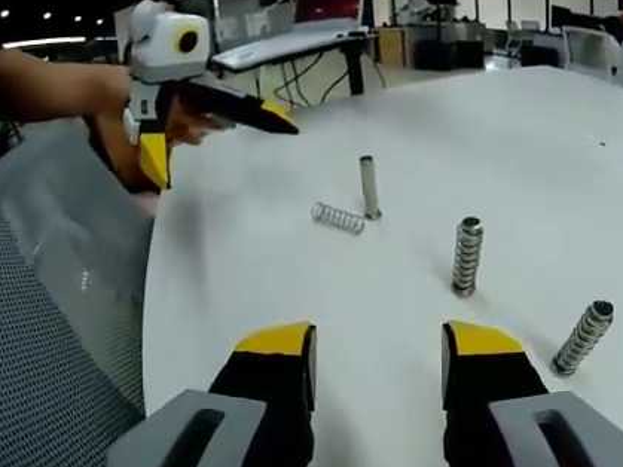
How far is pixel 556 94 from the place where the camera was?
1.706 ft

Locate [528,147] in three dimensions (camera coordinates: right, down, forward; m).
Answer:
(0.287, -0.108, 0.335)

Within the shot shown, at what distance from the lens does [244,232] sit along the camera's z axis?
0.30 metres

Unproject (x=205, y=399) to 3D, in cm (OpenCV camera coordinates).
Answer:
(-2.8, 4.2, 6.9)

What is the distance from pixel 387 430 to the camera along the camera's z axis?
0.452ft

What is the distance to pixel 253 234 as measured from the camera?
0.981 feet

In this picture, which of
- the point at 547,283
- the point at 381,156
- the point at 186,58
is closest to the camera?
the point at 547,283

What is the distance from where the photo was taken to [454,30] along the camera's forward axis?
390.9 centimetres

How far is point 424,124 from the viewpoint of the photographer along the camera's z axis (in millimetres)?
455

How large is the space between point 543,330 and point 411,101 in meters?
0.54

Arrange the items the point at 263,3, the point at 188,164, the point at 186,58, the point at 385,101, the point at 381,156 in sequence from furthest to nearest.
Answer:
the point at 263,3 > the point at 385,101 > the point at 188,164 > the point at 381,156 > the point at 186,58

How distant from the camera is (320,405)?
6.22 inches

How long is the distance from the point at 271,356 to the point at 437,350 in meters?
0.12

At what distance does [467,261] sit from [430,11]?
5586 millimetres

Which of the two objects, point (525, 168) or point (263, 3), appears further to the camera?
point (263, 3)

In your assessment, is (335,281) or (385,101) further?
(385,101)

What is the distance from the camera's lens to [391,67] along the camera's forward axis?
435.5 cm

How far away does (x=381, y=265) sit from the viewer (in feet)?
0.77

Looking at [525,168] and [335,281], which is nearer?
[335,281]

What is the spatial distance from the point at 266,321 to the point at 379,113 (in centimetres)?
45.1

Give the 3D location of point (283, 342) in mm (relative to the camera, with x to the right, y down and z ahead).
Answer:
(-10, 36, 99)

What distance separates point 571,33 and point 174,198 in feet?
9.41

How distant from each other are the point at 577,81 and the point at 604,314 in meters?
0.99
